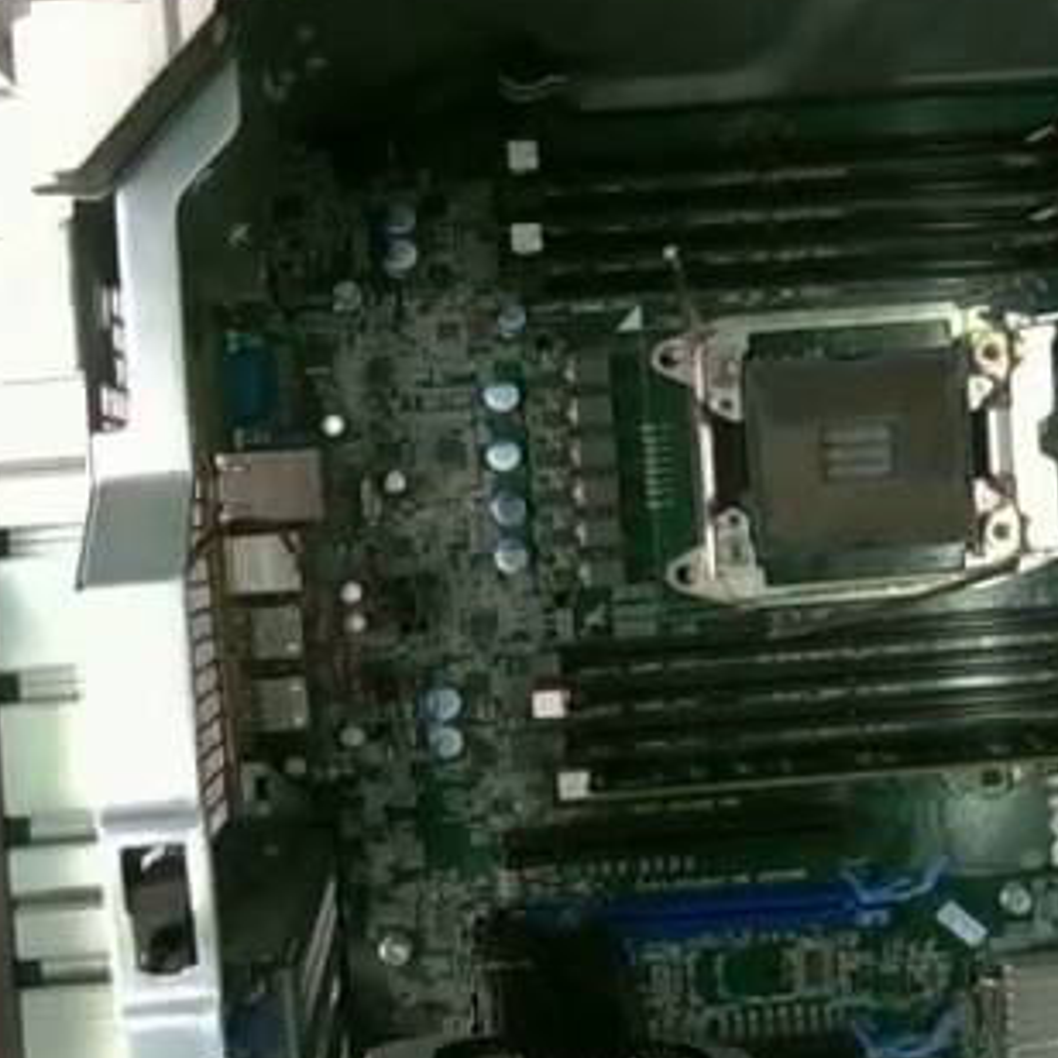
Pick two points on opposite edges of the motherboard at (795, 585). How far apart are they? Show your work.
Actual size ≈ 24.7 cm
Edge pixels: (782, 111), (809, 1048)
Size in the image = √((809 - 782)² + (1048 - 111)²) = 937 px
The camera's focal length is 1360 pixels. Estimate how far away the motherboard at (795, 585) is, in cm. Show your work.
Depth = focal length × actual size / size in the image = 1360 × 24.7 / 937 = 35.9 cm
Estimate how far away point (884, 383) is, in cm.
35.2
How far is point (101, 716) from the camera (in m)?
0.203
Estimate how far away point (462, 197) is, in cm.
34.9
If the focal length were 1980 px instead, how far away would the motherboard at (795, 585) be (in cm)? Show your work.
Depth = focal length × actual size / size in the image = 1980 × 24.7 / 937 = 52.2 cm
